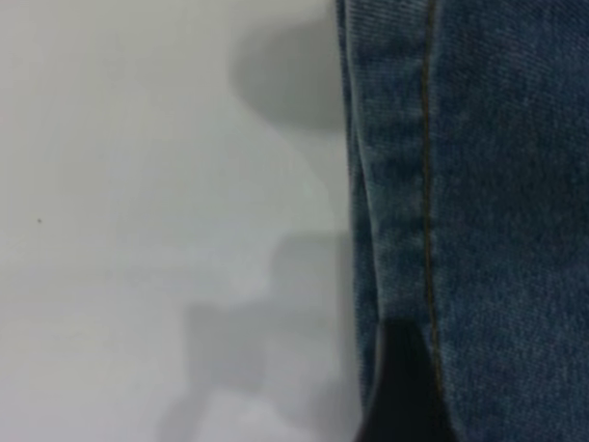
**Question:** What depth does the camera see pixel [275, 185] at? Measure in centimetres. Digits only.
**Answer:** 15.3

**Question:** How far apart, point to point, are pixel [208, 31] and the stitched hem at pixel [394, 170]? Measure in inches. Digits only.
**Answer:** 2.2

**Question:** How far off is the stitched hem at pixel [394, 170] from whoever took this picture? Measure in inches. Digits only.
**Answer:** 5.8

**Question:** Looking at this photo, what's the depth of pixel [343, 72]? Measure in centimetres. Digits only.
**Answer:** 15.0

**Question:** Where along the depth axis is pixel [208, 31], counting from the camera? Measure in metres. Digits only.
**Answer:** 0.156

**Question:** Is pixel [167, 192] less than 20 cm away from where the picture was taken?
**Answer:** yep

